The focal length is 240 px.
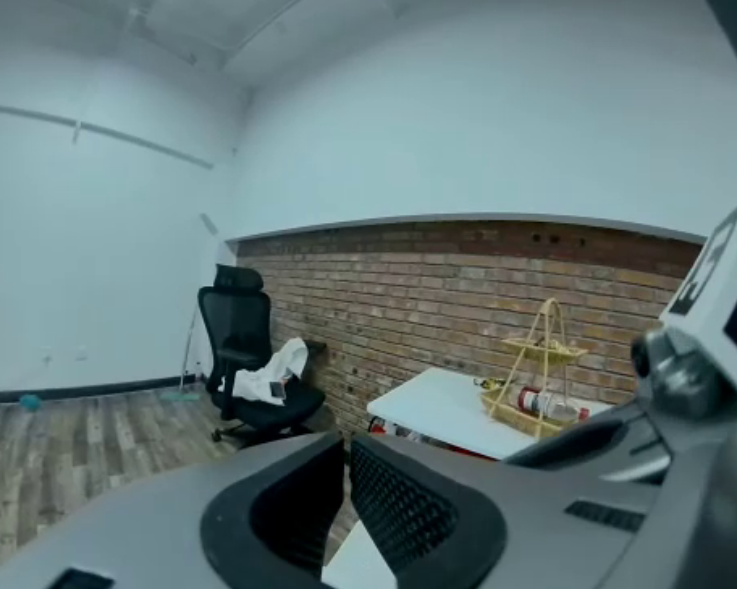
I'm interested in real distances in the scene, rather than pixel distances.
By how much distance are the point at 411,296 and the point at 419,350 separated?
258 mm

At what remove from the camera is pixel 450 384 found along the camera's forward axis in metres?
0.877

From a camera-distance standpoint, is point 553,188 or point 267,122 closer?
point 553,188

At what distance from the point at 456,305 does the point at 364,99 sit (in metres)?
1.269

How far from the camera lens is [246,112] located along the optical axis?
201.1 cm

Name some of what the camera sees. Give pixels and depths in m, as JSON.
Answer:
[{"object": "black office chair", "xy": [249, 363], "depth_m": 0.888}]

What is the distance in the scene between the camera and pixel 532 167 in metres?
0.813

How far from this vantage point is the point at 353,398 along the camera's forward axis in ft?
4.283

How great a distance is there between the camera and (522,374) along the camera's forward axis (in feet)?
2.946

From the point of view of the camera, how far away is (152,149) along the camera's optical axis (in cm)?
140.8

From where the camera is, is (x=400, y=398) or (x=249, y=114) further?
(x=249, y=114)

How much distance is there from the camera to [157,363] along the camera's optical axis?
1611mm

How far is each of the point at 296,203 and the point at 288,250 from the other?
0.351 meters

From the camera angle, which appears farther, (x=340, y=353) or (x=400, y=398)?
(x=340, y=353)

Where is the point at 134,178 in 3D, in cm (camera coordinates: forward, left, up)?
(134.2, 178.5, 95.0)

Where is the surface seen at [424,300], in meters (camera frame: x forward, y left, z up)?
(1.147, -0.263, -0.025)

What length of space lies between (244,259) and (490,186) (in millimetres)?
1901

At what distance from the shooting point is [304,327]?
1.536 meters
